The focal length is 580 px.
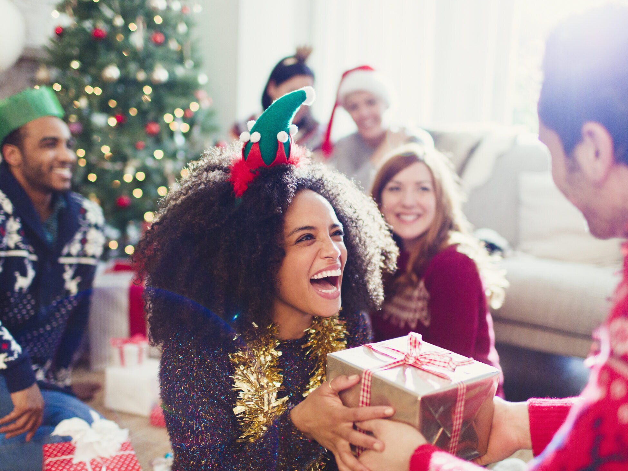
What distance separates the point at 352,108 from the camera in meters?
3.33

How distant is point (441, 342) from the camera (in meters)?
1.80

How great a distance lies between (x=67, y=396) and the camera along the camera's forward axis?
2.27 meters

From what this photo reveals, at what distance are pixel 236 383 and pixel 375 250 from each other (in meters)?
0.55

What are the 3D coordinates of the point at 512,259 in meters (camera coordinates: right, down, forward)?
(1.01, 0.12, 2.97)

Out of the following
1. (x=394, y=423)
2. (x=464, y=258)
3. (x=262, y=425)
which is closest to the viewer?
(x=394, y=423)

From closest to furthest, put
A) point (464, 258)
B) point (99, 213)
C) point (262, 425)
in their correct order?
point (262, 425) < point (464, 258) < point (99, 213)

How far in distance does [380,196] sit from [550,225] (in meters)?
1.40

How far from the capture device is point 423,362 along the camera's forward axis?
1.14m

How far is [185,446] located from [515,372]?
2080 millimetres

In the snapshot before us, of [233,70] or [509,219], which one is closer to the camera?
[509,219]

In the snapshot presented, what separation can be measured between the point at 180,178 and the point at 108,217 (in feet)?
6.74

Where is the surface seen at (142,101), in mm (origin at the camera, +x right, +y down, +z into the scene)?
(-1030, -804, 3499)

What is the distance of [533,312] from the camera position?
269cm

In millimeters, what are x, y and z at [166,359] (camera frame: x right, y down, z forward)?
(-340, 286, 1335)

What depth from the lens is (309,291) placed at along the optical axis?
135 cm

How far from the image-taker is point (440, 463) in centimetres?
92

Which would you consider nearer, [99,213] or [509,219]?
[99,213]

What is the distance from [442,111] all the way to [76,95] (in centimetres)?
253

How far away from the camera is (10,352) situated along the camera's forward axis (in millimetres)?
1922

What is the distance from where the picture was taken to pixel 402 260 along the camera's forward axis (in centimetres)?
209

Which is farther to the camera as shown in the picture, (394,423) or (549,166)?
(549,166)

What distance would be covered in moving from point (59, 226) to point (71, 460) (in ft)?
3.40
